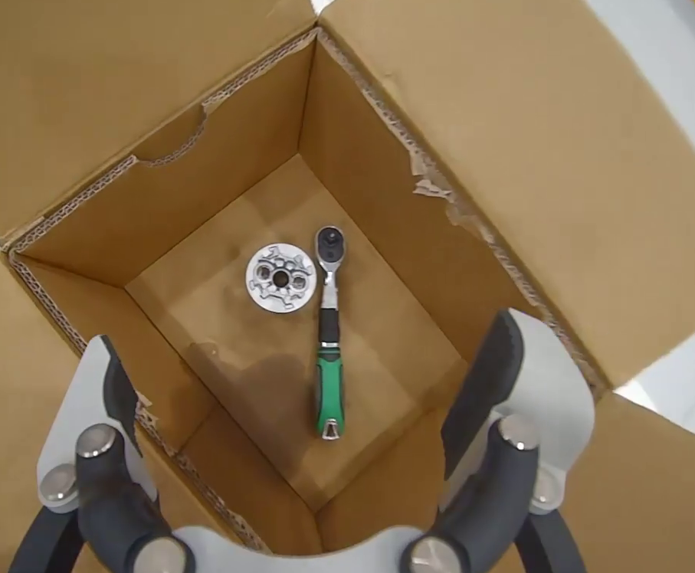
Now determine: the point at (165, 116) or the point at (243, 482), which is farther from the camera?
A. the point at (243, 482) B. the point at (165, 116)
A
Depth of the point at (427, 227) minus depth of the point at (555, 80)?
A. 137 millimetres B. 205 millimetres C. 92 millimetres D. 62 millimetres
D
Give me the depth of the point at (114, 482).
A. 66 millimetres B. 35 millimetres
A
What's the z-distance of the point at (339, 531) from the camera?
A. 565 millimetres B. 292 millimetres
B
